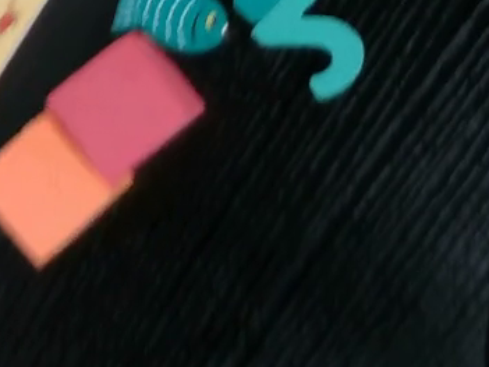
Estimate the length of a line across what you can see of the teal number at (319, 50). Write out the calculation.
True span ≈ 3.9 cm
Edge pixels: (274, 5), (352, 83)
Span in the image = √((352 − 274)² + (83 − 5)²) = 110 px
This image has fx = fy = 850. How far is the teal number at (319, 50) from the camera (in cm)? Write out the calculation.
Depth = focal length × true span ÷ span in the image = 850 × 3.9 ÷ 110 = 30.1 cm
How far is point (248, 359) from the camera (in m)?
0.305
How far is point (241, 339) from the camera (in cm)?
30.5
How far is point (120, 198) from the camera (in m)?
0.314
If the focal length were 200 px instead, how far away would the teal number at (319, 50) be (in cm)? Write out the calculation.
Depth = focal length × true span ÷ span in the image = 200 × 3.9 ÷ 110 = 7.1 cm
